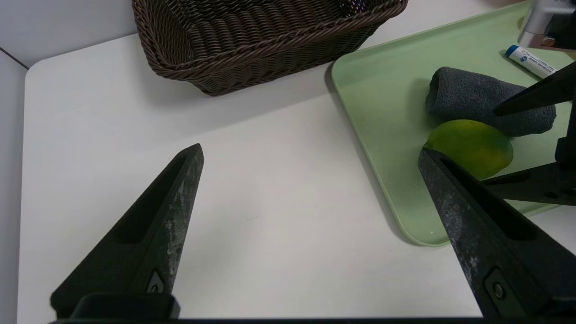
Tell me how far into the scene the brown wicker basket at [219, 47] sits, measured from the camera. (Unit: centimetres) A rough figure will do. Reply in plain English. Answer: Depth: 42 centimetres.
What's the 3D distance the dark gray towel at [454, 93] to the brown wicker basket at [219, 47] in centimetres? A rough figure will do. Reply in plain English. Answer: ~31 centimetres
